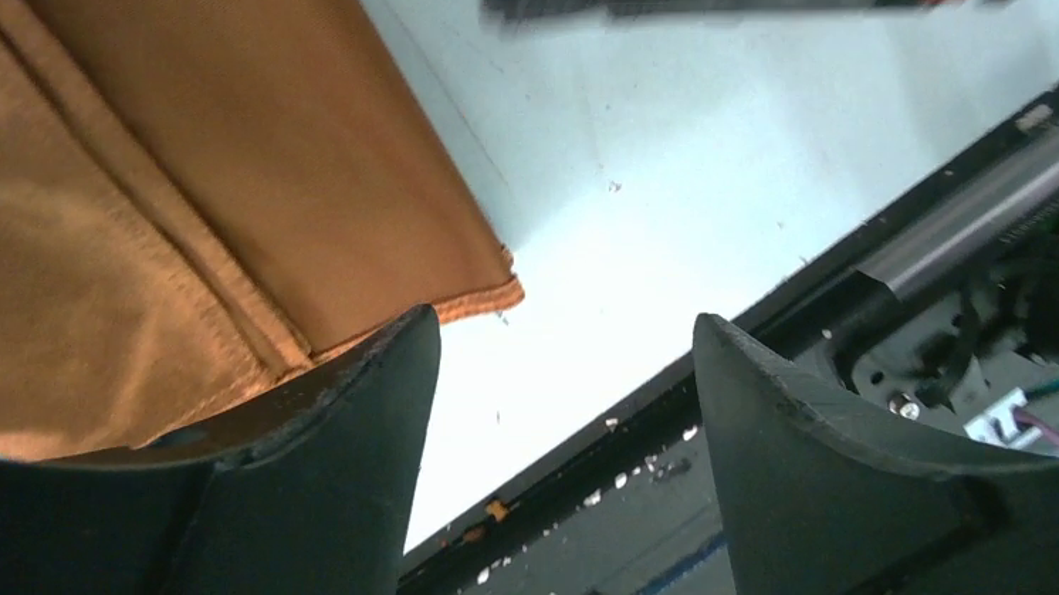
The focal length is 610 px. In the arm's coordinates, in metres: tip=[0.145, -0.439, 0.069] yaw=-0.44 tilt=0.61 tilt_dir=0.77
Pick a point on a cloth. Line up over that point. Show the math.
Cloth: at (220, 208)
Spot straight below the gripper: (520, 256)
Offset right in the image ≈ -0.087 m
Offset up in the image ≈ 0.023 m
Image right, in the arm's axes = (cos(yaw), sin(yaw)) = (cos(-0.44), sin(-0.44)) = (0.905, -0.426)
Image up, in the arm's axes = (-sin(yaw), cos(yaw)) = (0.426, 0.905)
Move = offset right * image right + offset up * image up = -0.087 * (0.905, -0.426) + 0.023 * (0.426, 0.905) = (-0.069, 0.058) m
New position = tip + move = (0.145, -0.439) + (-0.069, 0.058) = (0.076, -0.381) m
Length of the move = sqrt((-0.069)^2 + 0.058^2) = 0.090 m
Lined up to begin with (within 0.02 m)? 0.090 >= 0.02, so no
